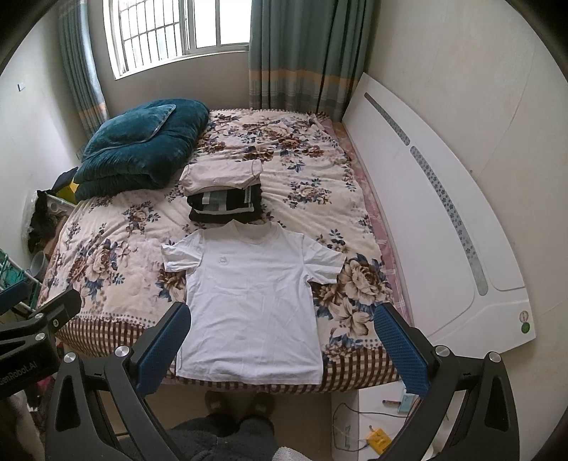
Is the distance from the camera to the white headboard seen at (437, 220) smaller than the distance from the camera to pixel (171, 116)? Yes
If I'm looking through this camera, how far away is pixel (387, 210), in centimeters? About 94.9 centimeters
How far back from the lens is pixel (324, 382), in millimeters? About 574 millimeters
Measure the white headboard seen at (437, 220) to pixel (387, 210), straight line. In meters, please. About 0.320 meters
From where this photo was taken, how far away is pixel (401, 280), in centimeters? About 78.7 centimeters
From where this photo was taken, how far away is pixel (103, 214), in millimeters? About 840 millimeters
